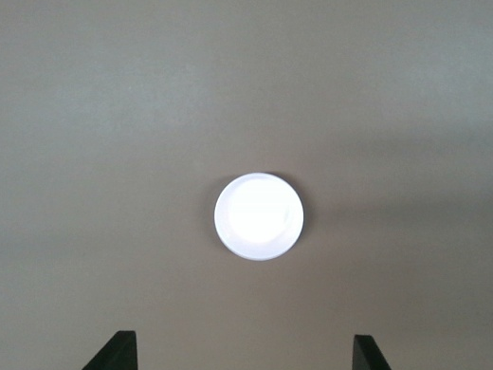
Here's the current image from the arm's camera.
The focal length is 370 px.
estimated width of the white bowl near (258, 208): 4.8 inches.
